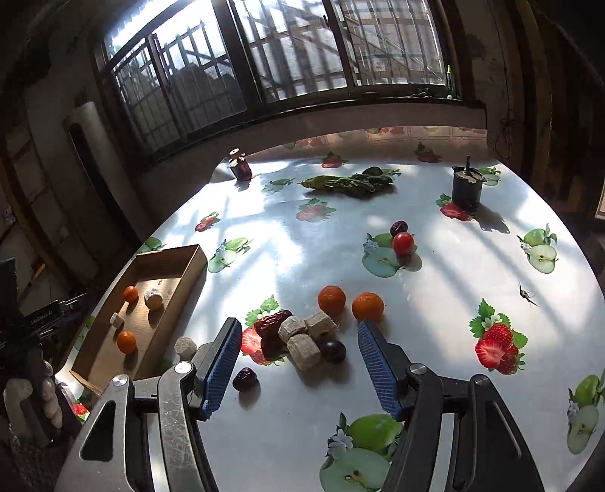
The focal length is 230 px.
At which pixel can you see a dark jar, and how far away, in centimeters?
(240,167), 66.4 centimeters

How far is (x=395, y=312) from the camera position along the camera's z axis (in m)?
0.234

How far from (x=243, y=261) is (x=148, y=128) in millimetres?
2117

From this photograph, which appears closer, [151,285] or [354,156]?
[151,285]

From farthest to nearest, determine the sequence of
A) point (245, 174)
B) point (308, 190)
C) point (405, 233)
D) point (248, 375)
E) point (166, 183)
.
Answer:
point (166, 183) → point (245, 174) → point (308, 190) → point (405, 233) → point (248, 375)

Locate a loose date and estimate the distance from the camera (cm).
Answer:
[245, 379], 20.2 cm

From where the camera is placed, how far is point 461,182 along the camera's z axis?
30.4 cm

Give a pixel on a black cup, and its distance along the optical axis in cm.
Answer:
[467, 187], 29.9 cm

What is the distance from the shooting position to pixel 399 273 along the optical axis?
270mm

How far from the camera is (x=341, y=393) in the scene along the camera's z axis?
0.609ft

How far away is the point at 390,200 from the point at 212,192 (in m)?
0.537

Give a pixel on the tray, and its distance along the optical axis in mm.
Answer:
(178, 299), 308 mm

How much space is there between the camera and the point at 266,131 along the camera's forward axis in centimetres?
121.8

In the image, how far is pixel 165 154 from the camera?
5.088 ft

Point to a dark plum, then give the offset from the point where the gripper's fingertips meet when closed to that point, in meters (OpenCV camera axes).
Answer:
(333, 350), offset (0.030, 0.046, 0.072)

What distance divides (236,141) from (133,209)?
111.2 cm

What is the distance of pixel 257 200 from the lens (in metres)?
0.533

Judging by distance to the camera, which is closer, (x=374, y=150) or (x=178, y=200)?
(x=374, y=150)

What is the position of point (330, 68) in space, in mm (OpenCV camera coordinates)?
(181, -1104, 984)

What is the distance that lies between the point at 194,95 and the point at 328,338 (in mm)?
1891

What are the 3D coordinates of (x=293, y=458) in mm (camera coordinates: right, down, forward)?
(-4, 171, 147)

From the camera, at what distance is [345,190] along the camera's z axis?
17.44 inches

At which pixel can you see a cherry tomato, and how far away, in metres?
(403,243), 0.276 metres
